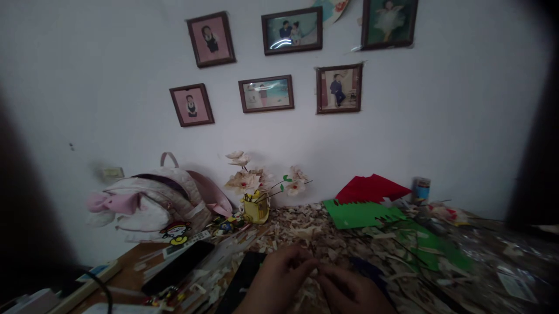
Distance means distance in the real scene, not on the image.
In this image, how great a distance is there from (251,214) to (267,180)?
26.5cm

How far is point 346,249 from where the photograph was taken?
0.388 m

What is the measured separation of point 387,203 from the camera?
0.574 meters

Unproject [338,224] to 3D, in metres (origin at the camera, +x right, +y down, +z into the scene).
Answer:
(0.199, 0.312, 0.461)

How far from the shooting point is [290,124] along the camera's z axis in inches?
21.15

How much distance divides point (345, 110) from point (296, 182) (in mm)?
393

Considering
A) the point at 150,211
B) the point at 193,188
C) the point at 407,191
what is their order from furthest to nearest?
the point at 407,191 → the point at 193,188 → the point at 150,211

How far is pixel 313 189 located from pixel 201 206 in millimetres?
454

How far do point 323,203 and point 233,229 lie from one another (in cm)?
36.6

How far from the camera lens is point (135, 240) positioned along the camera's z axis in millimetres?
408

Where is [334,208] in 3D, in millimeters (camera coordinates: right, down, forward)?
(214, 275, 532)

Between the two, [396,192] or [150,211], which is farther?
[396,192]

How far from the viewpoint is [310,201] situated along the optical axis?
0.606 m

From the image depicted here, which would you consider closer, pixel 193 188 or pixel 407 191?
pixel 193 188

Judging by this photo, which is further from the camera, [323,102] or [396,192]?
[396,192]

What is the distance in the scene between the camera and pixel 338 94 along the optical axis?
1.607 feet

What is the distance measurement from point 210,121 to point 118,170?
0.607 meters

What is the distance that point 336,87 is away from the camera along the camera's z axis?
485 millimetres

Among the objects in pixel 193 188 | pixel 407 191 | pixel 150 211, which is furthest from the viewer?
pixel 407 191

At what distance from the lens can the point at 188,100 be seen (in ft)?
1.850

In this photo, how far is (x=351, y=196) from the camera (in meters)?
0.573

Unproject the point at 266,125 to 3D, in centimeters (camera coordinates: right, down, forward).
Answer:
(-5.0, -16.0, 54.7)

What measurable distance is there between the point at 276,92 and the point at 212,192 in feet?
2.090
